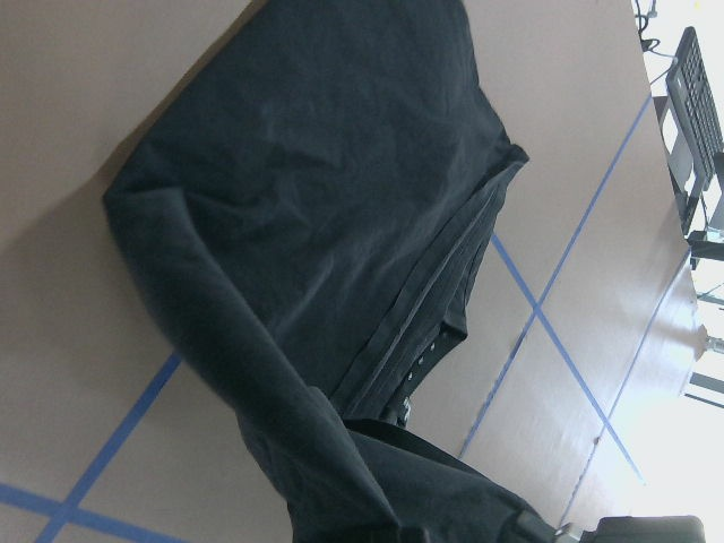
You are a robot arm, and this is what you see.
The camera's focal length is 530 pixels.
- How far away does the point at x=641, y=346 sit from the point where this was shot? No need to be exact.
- 86 cm
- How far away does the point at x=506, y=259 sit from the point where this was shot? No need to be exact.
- 57 cm
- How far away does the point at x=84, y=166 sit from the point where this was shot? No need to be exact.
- 30 cm
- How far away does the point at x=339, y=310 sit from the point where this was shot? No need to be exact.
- 42 cm
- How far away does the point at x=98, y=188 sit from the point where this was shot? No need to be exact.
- 30 cm
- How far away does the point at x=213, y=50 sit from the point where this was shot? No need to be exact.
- 34 cm
